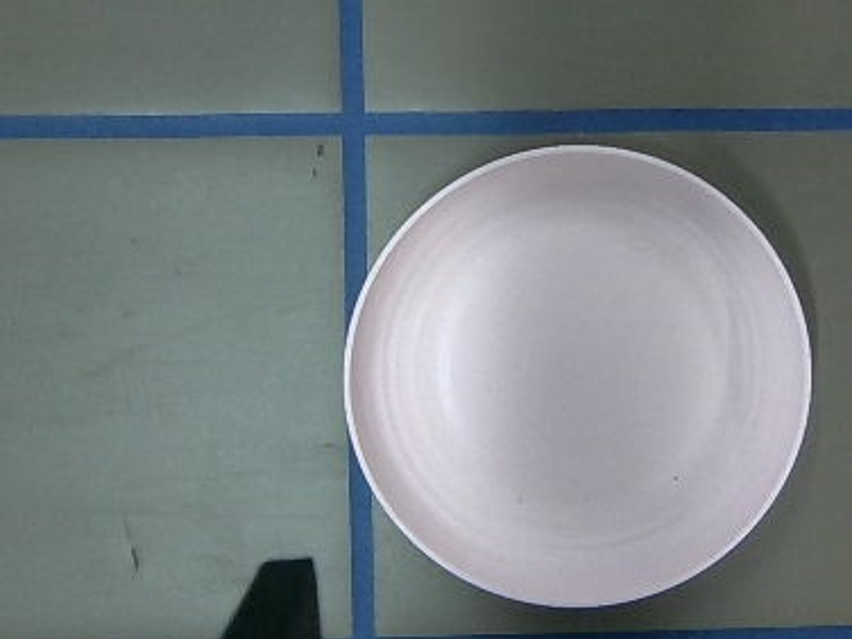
[request] Would the hand remain short of the plate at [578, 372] following a 20 cm forward move along its axis? Answer yes or no.
[reply] yes
